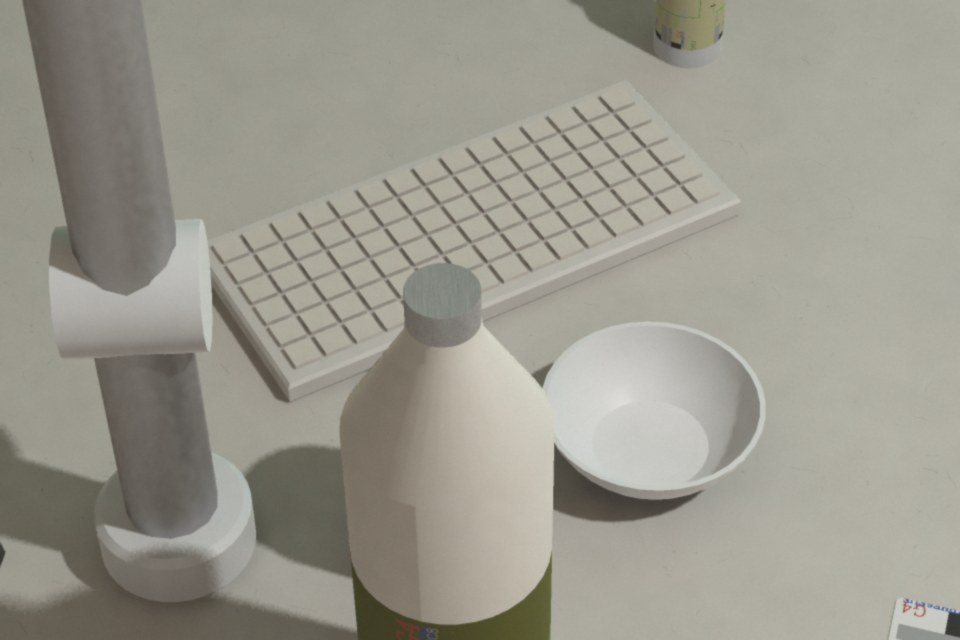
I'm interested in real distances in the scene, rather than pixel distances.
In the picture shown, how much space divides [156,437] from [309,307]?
0.697ft

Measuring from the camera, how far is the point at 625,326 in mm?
1187

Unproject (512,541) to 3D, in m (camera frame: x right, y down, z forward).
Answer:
(0.013, 0.090, 0.883)

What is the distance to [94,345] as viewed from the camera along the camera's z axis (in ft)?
3.213

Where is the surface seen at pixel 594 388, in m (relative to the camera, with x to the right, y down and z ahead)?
(0.063, 0.038, 1.188)

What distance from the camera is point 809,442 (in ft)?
3.867

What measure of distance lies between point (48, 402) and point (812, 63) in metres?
0.539

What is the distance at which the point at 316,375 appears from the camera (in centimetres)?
119.9

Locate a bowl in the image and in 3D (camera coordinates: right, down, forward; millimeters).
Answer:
(654, 409), at (96, 49, 1191)

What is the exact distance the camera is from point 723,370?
3.867 feet

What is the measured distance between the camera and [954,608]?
43.36 inches

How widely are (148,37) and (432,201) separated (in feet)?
0.857

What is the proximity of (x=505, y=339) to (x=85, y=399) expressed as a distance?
0.239 meters

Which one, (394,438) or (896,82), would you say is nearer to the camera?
(394,438)

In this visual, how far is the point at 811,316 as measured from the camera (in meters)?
1.244

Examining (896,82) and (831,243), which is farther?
(896,82)

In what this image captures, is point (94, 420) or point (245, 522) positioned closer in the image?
point (245, 522)

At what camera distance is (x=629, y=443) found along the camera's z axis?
3.853ft
